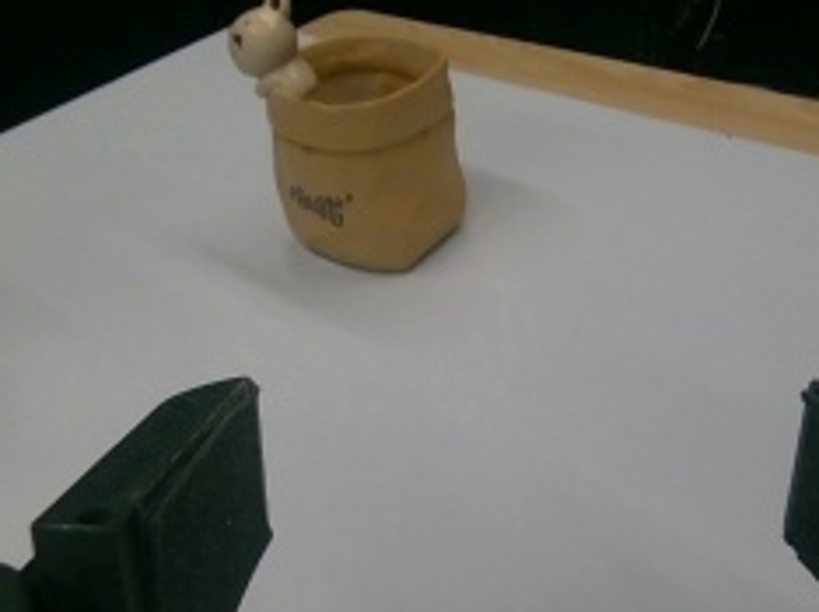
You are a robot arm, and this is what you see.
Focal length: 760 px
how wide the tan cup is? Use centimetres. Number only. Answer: 7.4
